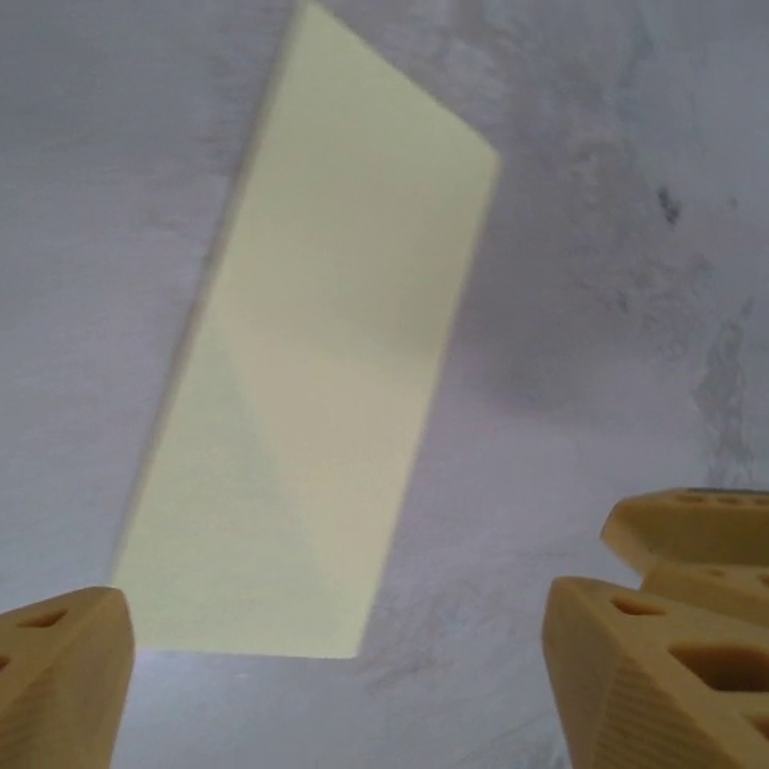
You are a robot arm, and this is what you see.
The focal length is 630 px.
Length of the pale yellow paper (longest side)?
approx. 7.9 inches
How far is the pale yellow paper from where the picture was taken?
approx. 8.0 inches
